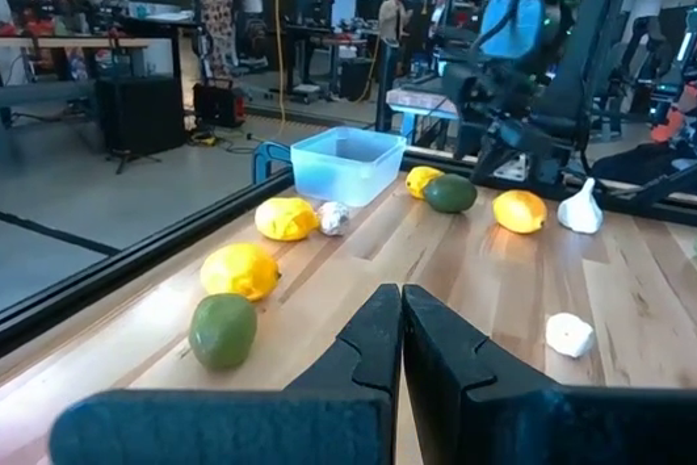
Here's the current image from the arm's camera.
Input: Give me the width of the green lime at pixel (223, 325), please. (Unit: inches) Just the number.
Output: 1.7
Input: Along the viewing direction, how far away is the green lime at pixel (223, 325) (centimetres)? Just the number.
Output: 29.1
